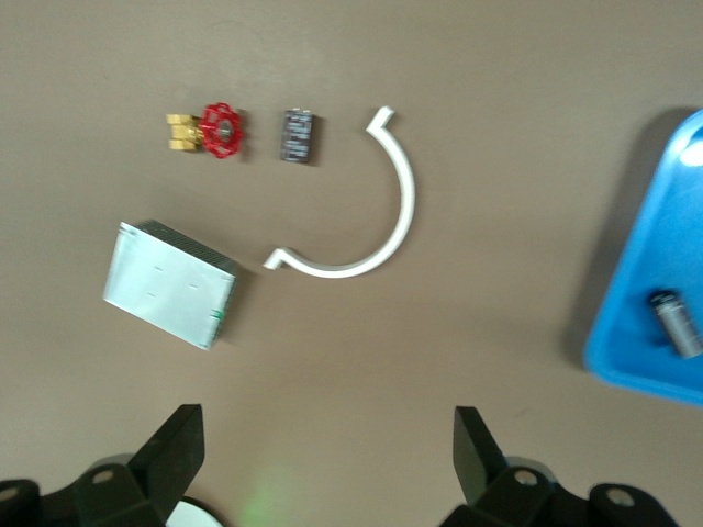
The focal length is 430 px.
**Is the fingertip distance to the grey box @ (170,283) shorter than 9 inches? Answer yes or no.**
No.

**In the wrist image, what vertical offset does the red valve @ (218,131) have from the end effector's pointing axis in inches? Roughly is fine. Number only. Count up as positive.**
7

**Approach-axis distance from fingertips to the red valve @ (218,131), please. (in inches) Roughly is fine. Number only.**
10

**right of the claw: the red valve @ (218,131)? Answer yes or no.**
No.

